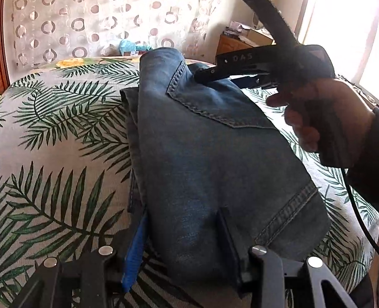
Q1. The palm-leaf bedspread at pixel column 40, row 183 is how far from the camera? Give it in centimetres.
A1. 13.0

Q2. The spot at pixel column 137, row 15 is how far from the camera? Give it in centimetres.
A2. 153.6

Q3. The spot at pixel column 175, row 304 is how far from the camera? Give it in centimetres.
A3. 9.1

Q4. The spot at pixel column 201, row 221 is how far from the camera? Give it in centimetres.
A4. 11.1

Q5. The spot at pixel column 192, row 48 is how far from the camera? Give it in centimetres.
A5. 196.4

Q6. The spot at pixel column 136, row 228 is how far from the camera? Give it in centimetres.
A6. 9.0

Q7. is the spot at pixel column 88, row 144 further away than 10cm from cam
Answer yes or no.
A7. Yes.

